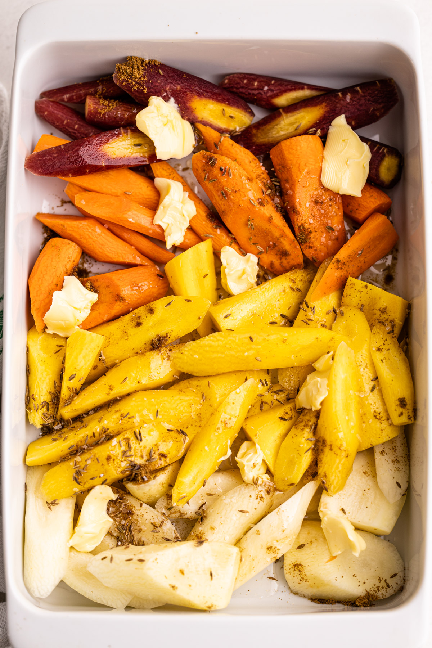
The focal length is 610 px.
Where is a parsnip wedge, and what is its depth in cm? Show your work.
Position in the image: (173, 572)
Edge pixels: (89, 567), (235, 576)
Apparent span = √((235 - 89)² + (576 - 567)²) = 146 px
Physical span ≈ 7.2 cm
Distance = focal length · physical span / apparent span = 610 · 7.2 / 146 = 30.1 cm
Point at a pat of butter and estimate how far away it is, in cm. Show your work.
Position in the image: (345, 159)
Edge pixels: (341, 115), (348, 195)
Apparent span = √((348 - 341)² + (195 - 115)²) = 80 px
Physical span ≈ 4.3 cm
Distance = focal length · physical span / apparent span = 610 · 4.3 / 80 = 32.8 cm
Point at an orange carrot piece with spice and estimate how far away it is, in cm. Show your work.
Position in the image: (309, 197)
Edge pixels: (292, 137), (327, 258)
Apparent span = √((327 - 292)² + (258 - 137)²) = 126 px
Physical span ≈ 6.8 cm
Distance = focal length · physical span / apparent span = 610 · 6.8 / 126 = 32.9 cm
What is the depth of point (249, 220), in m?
0.330
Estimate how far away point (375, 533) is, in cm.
32.2
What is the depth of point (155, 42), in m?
0.316
